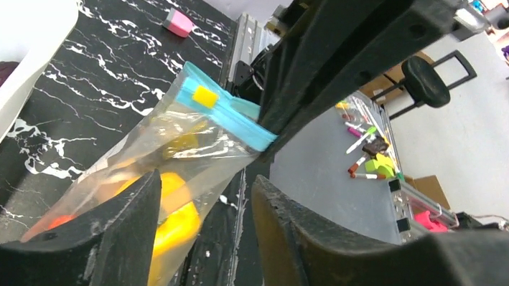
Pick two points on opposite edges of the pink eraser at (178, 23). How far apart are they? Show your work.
Physical size: about 5.4 cm
Edges: (166, 16), (191, 31)
Apparent size = sqrt((191 - 166)^2 + (31 - 16)^2) = 29 px
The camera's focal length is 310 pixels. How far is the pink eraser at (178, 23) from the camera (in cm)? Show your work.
Distance from the camera = focal length * physical size / apparent size = 310 * 5.4 / 29 = 57.7 cm
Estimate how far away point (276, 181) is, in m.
0.565
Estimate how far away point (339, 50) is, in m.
0.175
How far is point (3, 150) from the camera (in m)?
0.343
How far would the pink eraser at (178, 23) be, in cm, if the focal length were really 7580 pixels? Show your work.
Distance from the camera = focal length * physical size / apparent size = 7580 * 5.4 / 29 = 1411.4 cm
